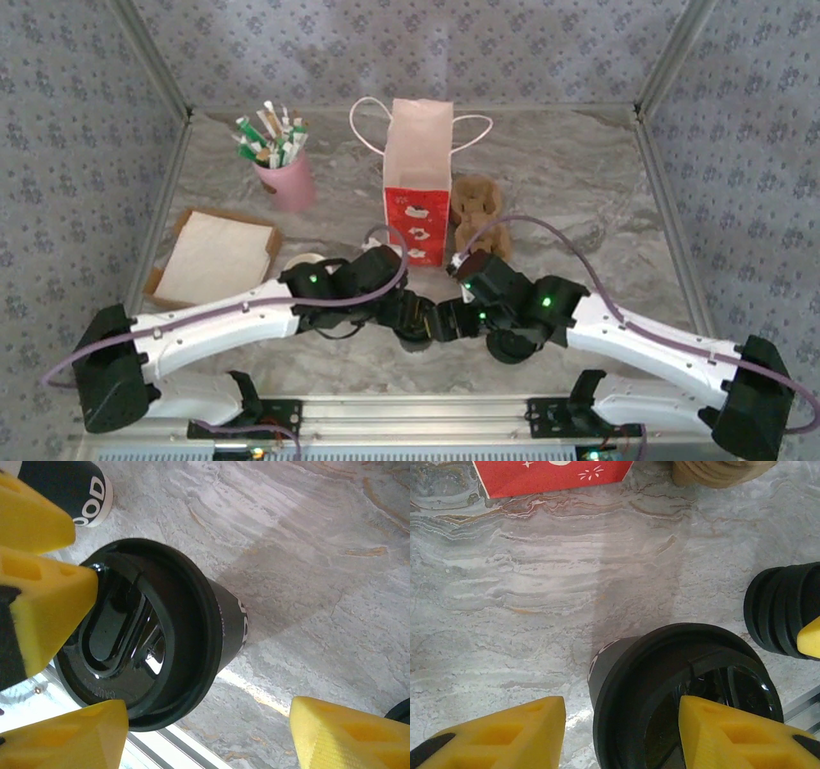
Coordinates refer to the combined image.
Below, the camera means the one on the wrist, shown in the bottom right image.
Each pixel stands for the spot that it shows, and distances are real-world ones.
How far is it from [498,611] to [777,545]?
0.279 metres

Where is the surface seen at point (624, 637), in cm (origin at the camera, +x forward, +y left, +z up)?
(21.6, -0.6, -1.9)

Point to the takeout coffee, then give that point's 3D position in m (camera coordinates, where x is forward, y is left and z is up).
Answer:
(666, 686), at (0.090, -0.017, -0.025)

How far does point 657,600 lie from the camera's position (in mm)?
226

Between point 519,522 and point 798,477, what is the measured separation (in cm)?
29.8

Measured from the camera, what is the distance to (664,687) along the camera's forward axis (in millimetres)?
90

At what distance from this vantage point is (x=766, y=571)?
0.254 meters

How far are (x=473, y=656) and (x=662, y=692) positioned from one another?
15.5 cm

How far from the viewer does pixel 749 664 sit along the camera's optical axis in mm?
105

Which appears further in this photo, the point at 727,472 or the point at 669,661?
the point at 727,472

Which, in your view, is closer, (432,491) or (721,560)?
(432,491)

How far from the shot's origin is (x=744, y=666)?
0.104 metres

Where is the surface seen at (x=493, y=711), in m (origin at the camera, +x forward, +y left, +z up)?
(0.187, 0.094, -0.072)

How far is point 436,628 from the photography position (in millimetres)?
178

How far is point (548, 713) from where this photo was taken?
0.247 ft

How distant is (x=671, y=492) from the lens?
23.1 cm

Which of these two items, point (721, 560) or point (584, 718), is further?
point (721, 560)

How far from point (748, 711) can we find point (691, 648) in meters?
0.040
